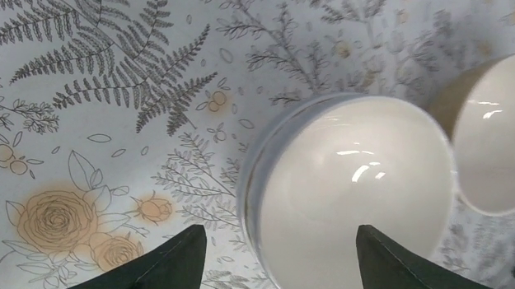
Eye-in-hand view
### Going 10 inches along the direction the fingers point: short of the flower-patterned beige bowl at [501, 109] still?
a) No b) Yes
a) No

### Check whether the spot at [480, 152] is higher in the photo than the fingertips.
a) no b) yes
b) yes

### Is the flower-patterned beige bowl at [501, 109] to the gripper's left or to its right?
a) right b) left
a) right

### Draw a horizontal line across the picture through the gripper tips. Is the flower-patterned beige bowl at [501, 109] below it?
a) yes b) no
b) no

